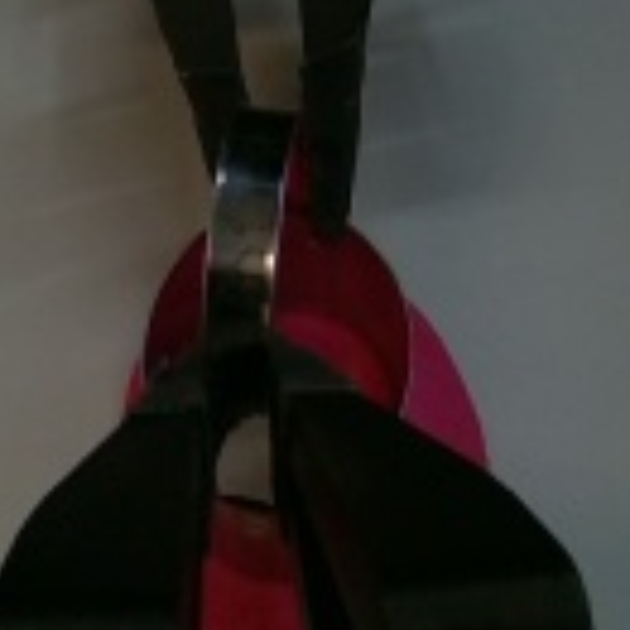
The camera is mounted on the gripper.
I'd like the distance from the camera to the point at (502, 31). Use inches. about 9.7 in
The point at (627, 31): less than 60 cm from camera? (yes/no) yes
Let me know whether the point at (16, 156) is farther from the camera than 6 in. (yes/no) yes
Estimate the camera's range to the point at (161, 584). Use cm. about 7.4 cm
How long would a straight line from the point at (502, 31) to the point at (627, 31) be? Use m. about 0.036 m
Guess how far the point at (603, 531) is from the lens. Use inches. about 7.2 in
